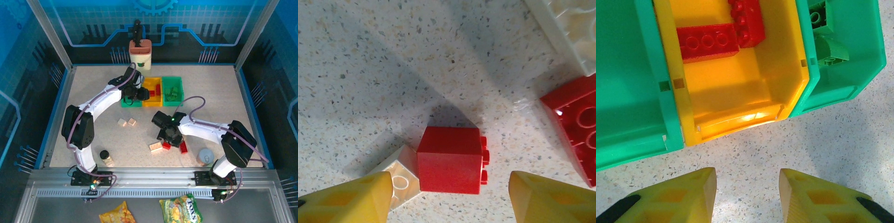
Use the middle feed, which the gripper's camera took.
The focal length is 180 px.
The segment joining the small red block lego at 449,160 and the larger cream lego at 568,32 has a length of 8.8 cm.
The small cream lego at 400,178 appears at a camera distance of 12.8 cm.
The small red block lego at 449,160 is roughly 3.8 cm across.
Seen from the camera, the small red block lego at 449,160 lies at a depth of 10.7 cm.
